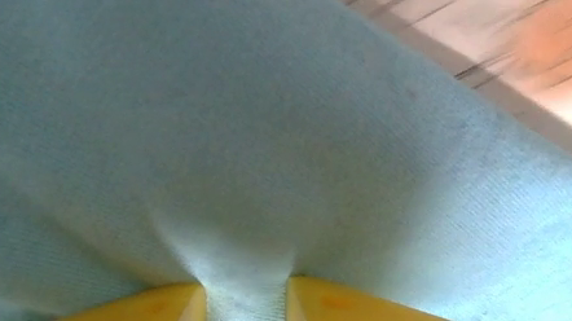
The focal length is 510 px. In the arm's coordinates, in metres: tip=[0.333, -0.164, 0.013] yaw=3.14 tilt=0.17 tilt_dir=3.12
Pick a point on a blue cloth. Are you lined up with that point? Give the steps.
Blue cloth: pixel (87, 101)
Where the gripper would land: (242, 295)
Gap right in the picture ≈ -0.023 m
Gap up in the picture ≈ 0.042 m
Picture right, in the arm's axes = (cos(yaw), sin(yaw)) = (cos(3.14), sin(3.14)) = (-1.000, 0.002)
Picture up, in the arm's axes = (-sin(yaw), cos(yaw)) = (-0.002, -1.000)
Move = gap right * picture right + gap up * picture up = -0.023 * (-1.000, 0.002) + 0.042 * (-0.002, -1.000) = (0.023, -0.042) m
Target = tip + move = (0.333, -0.164) + (0.023, -0.042) = (0.356, -0.206) m
Length of the move = sqrt(0.023^2 + (-0.042)^2) = 0.048 m
Lined up (within 0.02 m)? 0.048 >= 0.02, so no
